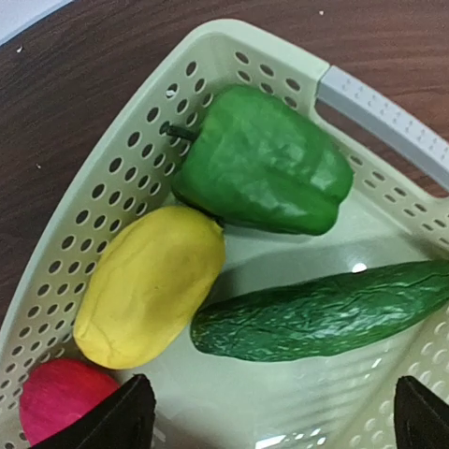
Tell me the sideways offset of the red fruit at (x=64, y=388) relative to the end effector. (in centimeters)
Left by 11.8 cm
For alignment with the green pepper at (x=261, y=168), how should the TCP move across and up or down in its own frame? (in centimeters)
Left by 0.6 cm, up by 5.7 cm
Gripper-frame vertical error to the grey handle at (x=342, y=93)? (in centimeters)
Up by 9.1 cm
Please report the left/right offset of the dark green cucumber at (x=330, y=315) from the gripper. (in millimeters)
Right by 28 mm
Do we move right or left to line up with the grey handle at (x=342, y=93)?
Right
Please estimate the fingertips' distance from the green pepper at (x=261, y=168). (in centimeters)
9.1 cm
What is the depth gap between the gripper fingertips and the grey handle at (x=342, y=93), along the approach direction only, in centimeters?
6.9 cm
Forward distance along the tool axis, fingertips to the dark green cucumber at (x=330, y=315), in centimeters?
5.8 cm
